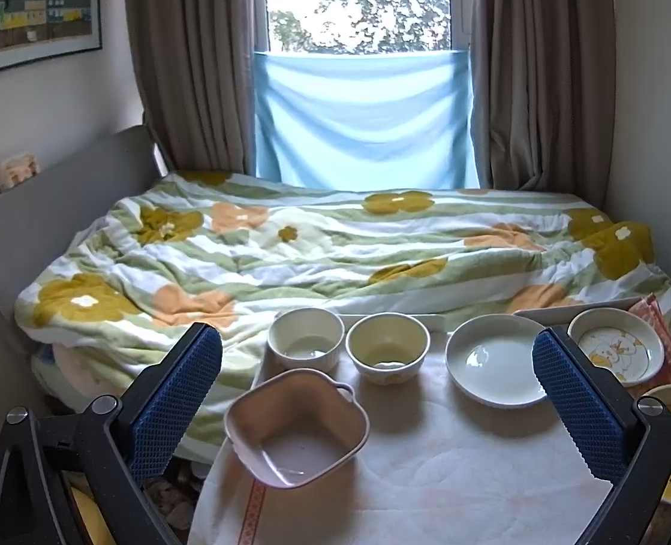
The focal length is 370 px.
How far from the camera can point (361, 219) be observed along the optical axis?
1.340 meters

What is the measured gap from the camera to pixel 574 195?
137.7 centimetres

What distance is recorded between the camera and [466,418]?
463 millimetres

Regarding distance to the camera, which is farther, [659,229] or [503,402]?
[659,229]

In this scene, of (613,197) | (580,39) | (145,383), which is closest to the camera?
(145,383)

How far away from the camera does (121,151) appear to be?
4.441 feet

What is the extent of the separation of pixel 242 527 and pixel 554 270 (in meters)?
1.020

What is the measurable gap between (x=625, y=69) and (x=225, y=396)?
5.995 ft

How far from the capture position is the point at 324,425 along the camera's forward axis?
477 mm

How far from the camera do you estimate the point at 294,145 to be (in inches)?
65.59

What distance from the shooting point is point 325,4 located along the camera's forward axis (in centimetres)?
143.9

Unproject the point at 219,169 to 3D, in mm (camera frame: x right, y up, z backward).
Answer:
(-580, 488, -1707)

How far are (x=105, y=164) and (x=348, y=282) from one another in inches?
42.77

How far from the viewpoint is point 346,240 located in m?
1.265

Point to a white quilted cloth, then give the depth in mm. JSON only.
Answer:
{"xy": [439, 503], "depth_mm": 363}

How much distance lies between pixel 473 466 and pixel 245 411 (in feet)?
0.970

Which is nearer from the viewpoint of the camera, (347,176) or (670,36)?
(670,36)

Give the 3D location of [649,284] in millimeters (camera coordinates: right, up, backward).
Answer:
(889, -70, -783)
